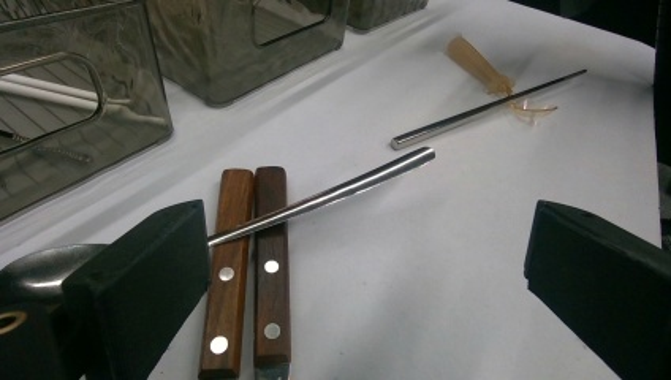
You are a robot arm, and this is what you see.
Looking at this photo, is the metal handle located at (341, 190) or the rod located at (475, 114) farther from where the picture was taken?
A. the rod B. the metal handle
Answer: A.
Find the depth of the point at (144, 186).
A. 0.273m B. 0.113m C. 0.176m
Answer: C.
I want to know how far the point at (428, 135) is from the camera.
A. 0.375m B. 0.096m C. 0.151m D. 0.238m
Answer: D.
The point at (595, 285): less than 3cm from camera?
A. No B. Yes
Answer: A.
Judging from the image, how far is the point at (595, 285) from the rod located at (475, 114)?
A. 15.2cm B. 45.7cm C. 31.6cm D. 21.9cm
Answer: D.
